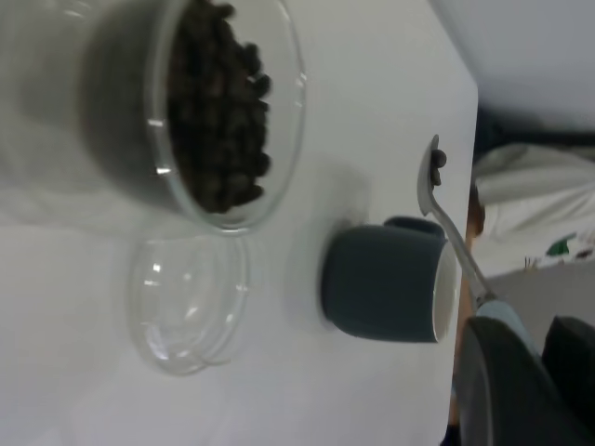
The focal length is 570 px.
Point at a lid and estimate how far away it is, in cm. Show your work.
Position in the image: (189, 283)
Edge pixels: (189, 240), (189, 373)
Span in pixels = 373 − 240 = 133 px
Real span ≈ 7.3 cm
Depth = focal length × real span ÷ span in pixels = 570 × 7.3 ÷ 133 = 31.3 cm
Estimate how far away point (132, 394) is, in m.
0.27
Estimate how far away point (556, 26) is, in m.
0.74
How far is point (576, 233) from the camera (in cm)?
130.9
